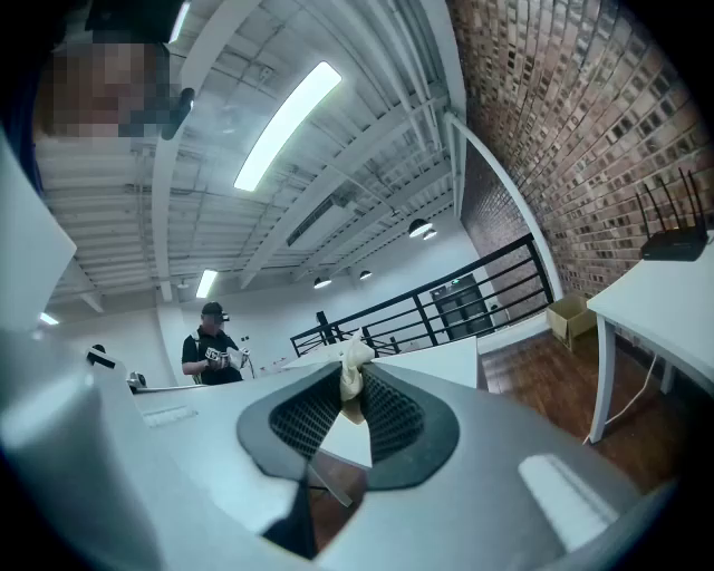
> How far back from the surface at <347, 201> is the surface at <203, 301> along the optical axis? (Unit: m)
about 0.58 m
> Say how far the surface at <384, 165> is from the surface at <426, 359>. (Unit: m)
about 2.61 m
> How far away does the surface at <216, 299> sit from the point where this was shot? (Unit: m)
about 3.37 m
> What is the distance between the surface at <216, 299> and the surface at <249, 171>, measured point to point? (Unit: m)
about 3.71 m
